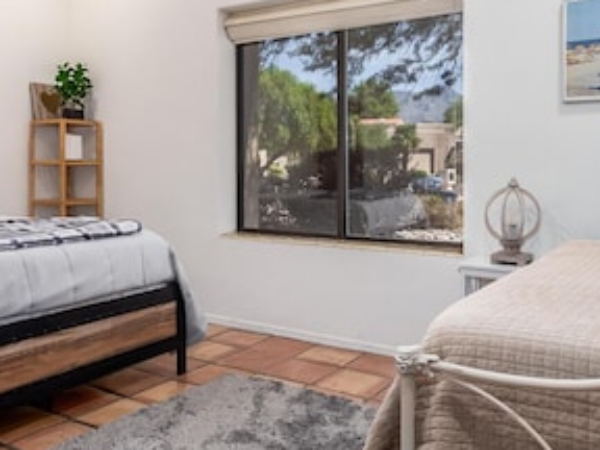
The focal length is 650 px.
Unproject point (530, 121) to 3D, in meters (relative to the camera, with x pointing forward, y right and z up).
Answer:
(2.99, 1.03, 0.48)

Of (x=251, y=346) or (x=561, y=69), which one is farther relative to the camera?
(x=251, y=346)

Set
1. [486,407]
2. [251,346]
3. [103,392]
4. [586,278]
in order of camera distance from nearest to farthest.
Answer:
[486,407], [586,278], [103,392], [251,346]

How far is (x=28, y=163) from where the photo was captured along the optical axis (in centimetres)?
435

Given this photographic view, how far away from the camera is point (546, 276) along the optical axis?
5.62 feet

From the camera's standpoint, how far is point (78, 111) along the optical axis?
14.3ft

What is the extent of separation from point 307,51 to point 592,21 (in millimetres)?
1625

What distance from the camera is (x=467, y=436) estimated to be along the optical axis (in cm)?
111

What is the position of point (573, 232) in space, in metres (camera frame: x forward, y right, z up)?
(2.94, 1.18, -0.02)

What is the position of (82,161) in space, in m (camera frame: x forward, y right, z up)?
(4.32, -1.51, 0.44)

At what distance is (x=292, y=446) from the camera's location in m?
2.39

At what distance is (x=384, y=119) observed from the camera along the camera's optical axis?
3.67m

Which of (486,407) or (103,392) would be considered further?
(103,392)

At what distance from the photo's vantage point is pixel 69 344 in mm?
2538

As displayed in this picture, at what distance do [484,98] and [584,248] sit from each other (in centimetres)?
102

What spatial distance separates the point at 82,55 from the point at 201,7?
1136 millimetres

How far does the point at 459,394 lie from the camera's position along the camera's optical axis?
1.12 metres

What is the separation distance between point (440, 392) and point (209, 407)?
5.80 ft

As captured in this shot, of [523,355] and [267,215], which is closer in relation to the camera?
[523,355]

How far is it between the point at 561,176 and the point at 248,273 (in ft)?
6.02

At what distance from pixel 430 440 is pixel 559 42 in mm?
2292

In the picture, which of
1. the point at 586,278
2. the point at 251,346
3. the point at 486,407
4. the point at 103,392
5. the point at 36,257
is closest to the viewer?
the point at 486,407

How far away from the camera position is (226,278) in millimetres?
4031
